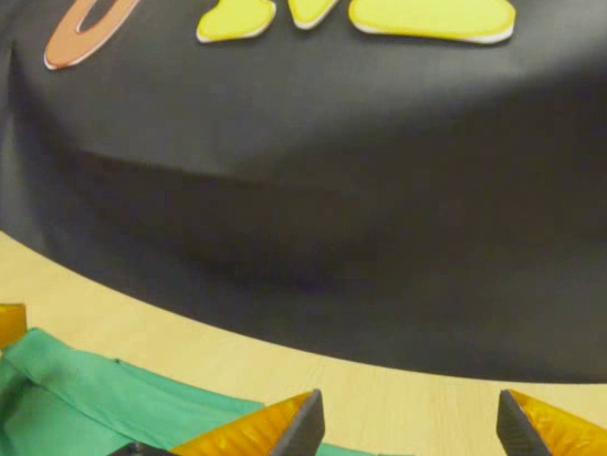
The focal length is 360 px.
> The surface at (474, 385) is how far from the camera? A rough figure will do. Write numbers in words.
twenty-nine centimetres
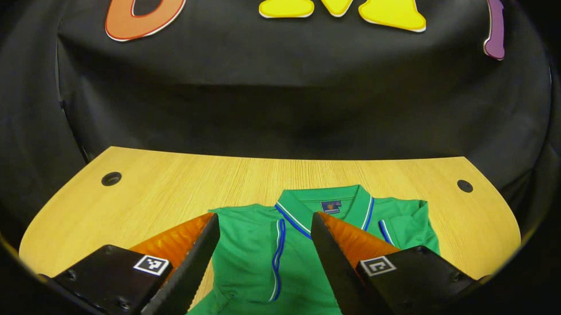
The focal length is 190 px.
> The surface at (196, 35) is how far from the camera? A rough figure will do. Write numbers in words.
twenty-four centimetres
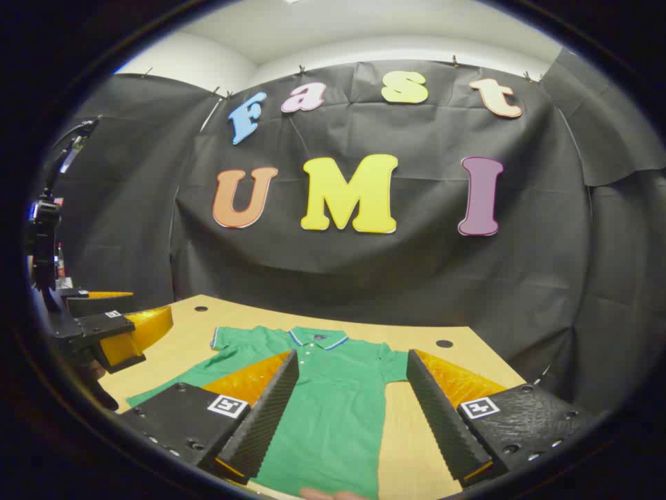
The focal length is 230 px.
> The surface at (292, 165) is how far from the camera? A rough figure will do. Write numbers in words.
eighty-four centimetres
